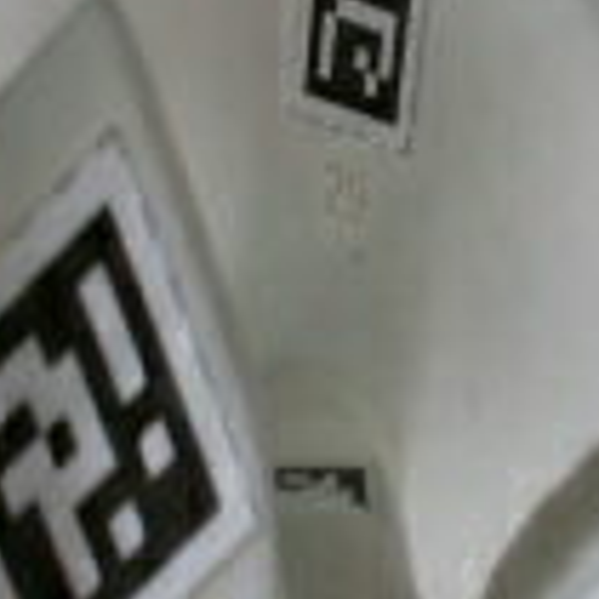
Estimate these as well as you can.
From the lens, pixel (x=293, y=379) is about 0.194 m away.
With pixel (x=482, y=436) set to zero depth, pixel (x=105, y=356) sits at -0.113 m.
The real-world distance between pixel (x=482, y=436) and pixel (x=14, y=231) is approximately 0.134 m.
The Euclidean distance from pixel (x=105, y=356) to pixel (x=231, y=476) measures 0.013 m.
